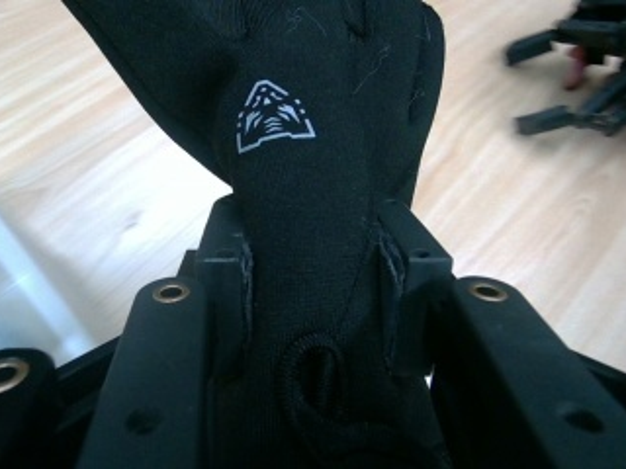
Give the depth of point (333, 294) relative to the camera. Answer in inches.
Somewhere near 3.5in.

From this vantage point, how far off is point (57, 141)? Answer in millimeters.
310mm.

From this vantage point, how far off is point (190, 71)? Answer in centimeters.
Close to 10.3cm.

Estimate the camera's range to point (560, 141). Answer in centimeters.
About 41.3cm from the camera.

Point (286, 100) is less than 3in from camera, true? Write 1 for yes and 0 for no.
0

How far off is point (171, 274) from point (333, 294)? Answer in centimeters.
About 23.1cm, straight-line.

